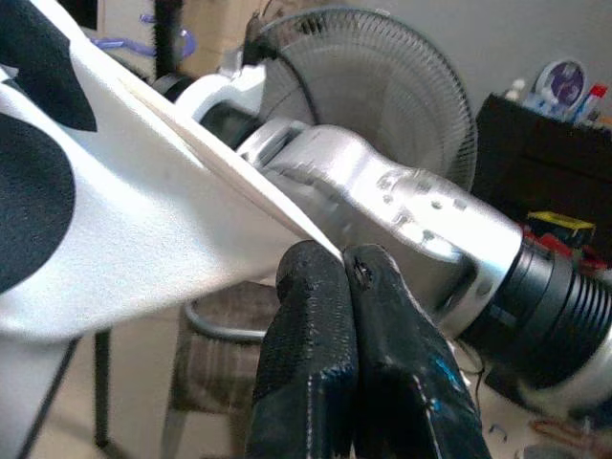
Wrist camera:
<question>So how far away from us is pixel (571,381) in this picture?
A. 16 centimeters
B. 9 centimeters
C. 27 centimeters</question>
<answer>A. 16 centimeters</answer>
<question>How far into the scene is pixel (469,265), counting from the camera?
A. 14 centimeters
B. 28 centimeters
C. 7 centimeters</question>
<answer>A. 14 centimeters</answer>
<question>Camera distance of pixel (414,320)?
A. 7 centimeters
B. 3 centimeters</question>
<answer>A. 7 centimeters</answer>
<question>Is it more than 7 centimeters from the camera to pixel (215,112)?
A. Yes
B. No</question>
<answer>A. Yes</answer>
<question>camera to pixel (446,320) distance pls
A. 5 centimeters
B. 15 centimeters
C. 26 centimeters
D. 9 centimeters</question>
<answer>B. 15 centimeters</answer>
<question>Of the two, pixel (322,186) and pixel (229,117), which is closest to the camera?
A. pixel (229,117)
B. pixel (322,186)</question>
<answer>B. pixel (322,186)</answer>
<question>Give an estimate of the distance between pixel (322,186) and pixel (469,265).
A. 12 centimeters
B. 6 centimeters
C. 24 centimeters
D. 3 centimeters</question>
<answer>B. 6 centimeters</answer>
